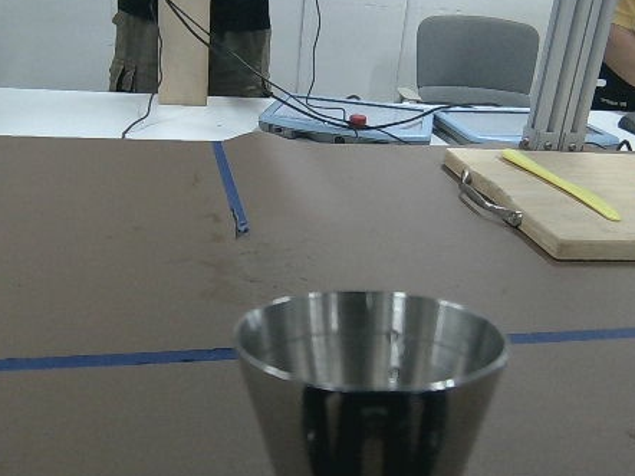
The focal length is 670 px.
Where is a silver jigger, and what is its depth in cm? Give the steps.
Location: (346, 459)
Endpoints: (259, 422), (480, 422)
Apparent span = 480 - 259 = 221 px
True span: about 6.4 cm
Depth = focal length * true span / apparent span = 670 * 6.4 / 221 = 19.4 cm
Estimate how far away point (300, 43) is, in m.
2.63
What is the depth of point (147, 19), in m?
1.58
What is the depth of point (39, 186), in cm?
56.3
